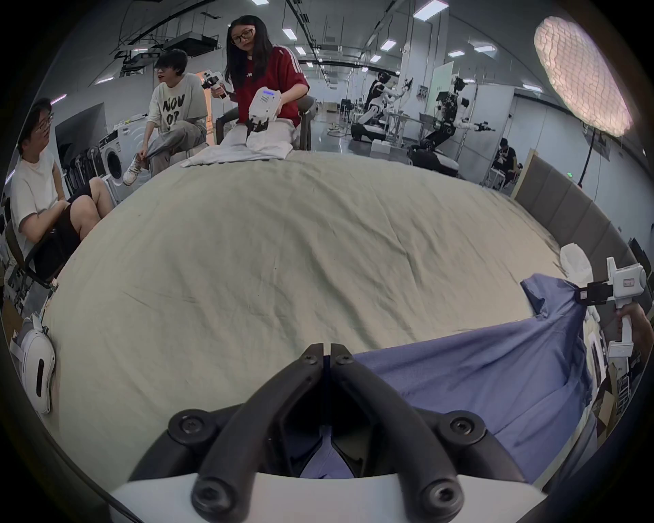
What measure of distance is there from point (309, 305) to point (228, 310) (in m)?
0.100

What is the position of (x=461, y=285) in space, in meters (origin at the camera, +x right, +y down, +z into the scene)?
(0.228, 0.040, 0.279)

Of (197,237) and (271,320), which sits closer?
(271,320)

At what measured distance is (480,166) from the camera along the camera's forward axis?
1982mm

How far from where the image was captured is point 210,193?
422 mm

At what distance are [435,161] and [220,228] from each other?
2534 millimetres

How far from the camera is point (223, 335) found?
0.614 ft

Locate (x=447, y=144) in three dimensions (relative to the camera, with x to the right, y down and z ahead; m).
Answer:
(2.302, -2.268, 2.806)

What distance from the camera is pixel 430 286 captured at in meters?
0.270

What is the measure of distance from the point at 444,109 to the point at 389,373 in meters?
2.937

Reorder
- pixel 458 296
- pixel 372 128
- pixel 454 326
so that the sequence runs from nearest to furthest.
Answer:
pixel 454 326 → pixel 458 296 → pixel 372 128

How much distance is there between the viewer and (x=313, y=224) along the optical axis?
0.346m

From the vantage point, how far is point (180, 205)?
37.8 centimetres

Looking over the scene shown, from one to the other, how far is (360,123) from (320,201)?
376.0cm

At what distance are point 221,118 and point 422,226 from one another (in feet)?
4.214

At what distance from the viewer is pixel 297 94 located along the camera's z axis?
746 millimetres

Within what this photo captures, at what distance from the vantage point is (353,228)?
1.150 ft

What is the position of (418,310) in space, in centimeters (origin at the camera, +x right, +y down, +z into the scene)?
(12.3, 6.5, 23.9)

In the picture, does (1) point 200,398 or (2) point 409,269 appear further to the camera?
(2) point 409,269

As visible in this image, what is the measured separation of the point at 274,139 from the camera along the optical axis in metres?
0.815

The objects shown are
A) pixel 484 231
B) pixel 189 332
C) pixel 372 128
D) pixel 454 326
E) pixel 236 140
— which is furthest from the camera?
pixel 372 128

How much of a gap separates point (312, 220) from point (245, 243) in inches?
5.13

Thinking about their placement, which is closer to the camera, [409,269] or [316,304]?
[316,304]
